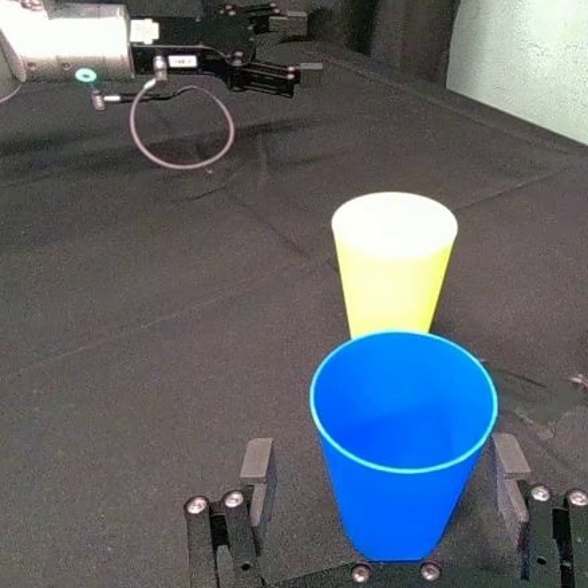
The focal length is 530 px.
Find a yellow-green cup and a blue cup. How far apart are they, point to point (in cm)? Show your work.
Yellow-green cup: pixel (394, 237), depth ~ 29.6 cm
Blue cup: pixel (403, 403), depth ~ 22.7 cm
Difference across the image ~ 7.8 cm
Depth difference = 29.6 - 22.7 = 6.9 cm
Straight-line distance = sqrt(difference across the image**2 + depth difference**2) = sqrt(7.8**2 + 6.9**2) = 10.4 cm
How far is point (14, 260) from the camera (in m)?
0.392
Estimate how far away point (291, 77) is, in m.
0.417
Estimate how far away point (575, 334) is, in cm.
32.3
